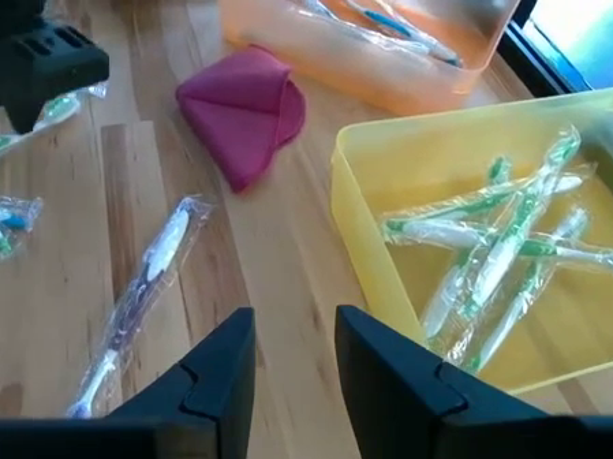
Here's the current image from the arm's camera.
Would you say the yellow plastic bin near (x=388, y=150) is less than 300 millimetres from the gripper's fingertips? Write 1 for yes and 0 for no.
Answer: 1
